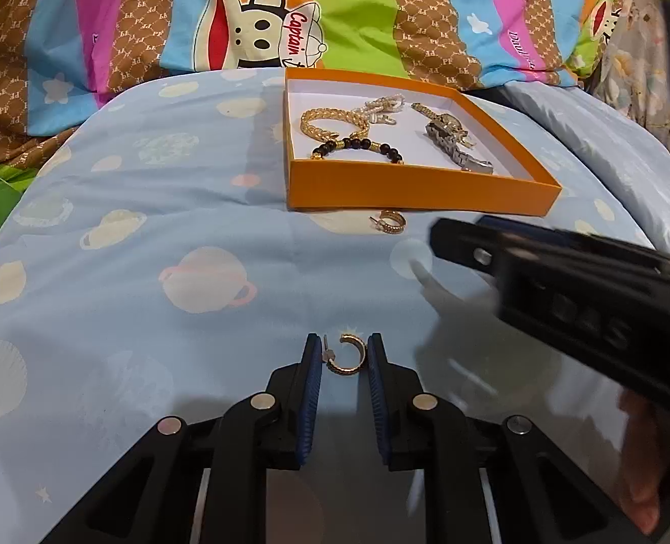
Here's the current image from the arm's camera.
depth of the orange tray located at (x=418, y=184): 172 mm
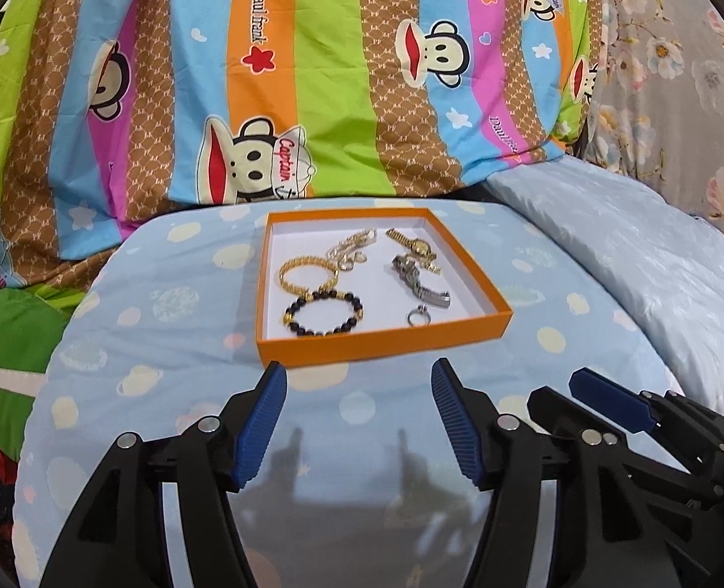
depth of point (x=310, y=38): 434 mm
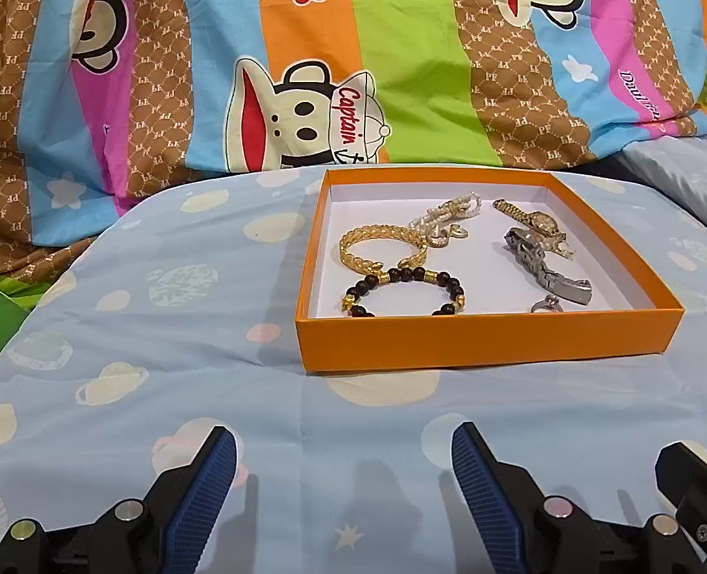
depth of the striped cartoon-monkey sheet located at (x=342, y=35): 471 mm
